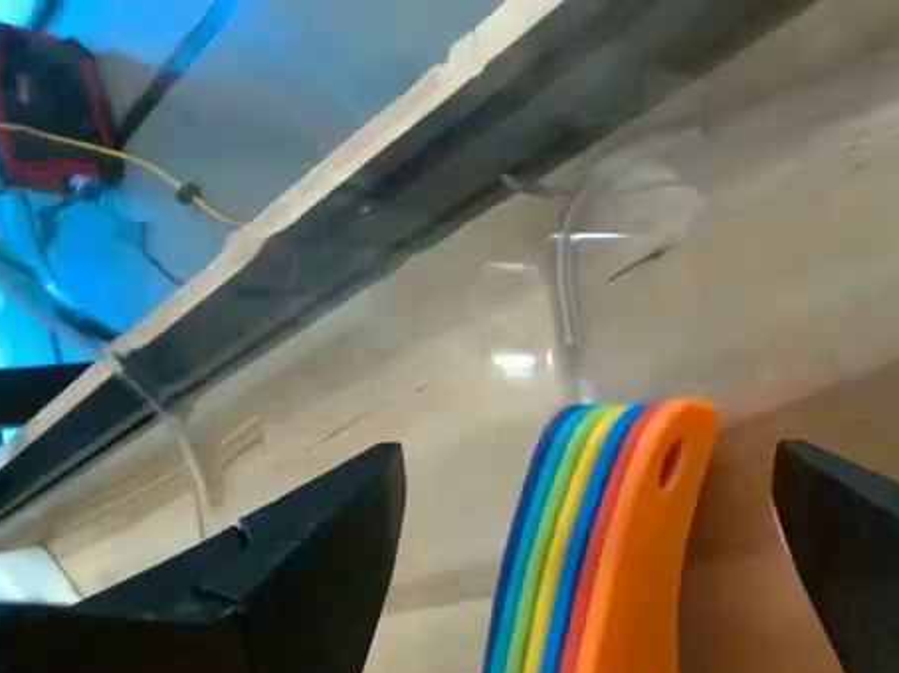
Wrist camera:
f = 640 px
- How far apart are the fingertips and the fanned handles at x=618, y=521 (m)? Just the number.
= 0.012
